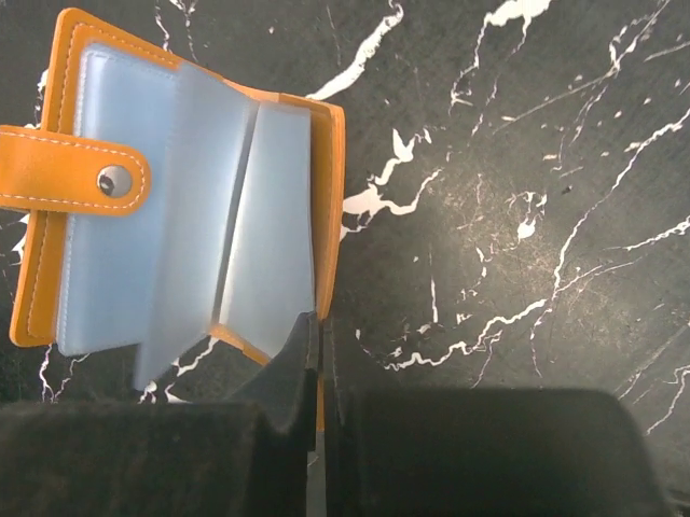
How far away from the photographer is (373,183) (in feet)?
0.615

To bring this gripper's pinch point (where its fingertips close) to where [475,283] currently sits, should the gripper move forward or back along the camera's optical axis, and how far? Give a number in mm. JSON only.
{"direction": "forward", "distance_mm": 36}

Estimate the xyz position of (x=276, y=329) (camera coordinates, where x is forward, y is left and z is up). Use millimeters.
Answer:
(156, 23, -24)

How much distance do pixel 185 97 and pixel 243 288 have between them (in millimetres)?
66

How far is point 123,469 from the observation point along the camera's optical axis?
0.030 meters

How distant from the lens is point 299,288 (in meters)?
0.147

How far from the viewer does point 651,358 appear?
0.179m

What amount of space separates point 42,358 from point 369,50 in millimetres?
202

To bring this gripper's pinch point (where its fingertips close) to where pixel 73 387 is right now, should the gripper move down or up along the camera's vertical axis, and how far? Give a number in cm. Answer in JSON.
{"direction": "down", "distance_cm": 4.0}

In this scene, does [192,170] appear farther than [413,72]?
No

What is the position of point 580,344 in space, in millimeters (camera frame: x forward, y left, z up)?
(182, -91, -33)

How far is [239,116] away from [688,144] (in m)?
0.161

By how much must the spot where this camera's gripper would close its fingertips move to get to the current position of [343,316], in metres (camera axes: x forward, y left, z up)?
(0.044, -0.006, -0.003)

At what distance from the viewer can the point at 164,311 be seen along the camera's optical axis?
164 millimetres

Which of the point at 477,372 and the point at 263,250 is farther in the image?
the point at 477,372

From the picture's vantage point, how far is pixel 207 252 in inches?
6.47

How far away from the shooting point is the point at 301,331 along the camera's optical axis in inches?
4.84

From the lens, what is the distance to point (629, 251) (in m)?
0.177

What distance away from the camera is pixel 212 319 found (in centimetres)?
17.2

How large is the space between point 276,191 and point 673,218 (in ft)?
0.475

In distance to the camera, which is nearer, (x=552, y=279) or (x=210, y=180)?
(x=210, y=180)

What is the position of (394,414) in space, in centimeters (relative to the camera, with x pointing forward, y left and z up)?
(3.3, -0.3, -1.1)

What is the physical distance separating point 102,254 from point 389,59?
0.415 feet

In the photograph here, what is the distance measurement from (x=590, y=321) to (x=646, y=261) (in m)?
0.030

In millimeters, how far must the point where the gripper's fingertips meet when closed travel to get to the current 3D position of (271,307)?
20
